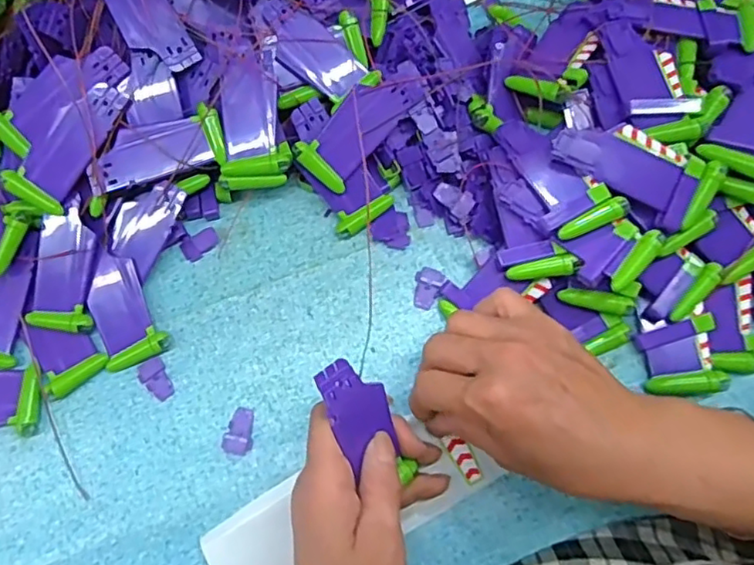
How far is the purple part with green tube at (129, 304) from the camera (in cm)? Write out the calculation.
Opposite edges: (102, 249), (149, 359)
True size ≈ 7.8 cm
Apparent size = sqrt((149 - 102)^2 + (359 - 249)^2) = 120 px
Focal length ≈ 590 px
Depth = focal length * true size / apparent size = 590 * 7.8 / 120 = 38.4 cm
